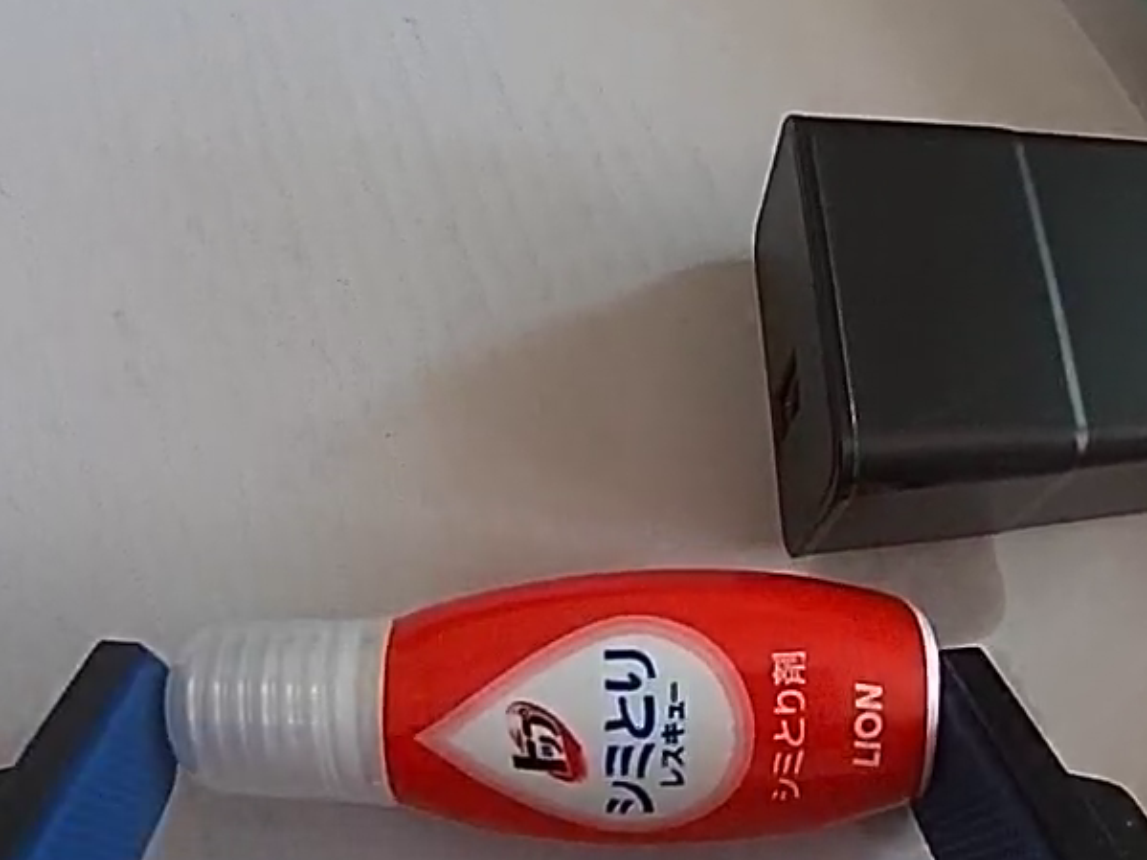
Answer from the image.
The small black cube at pixel <1000, 326> has a depth from the camera of 11 centimeters.
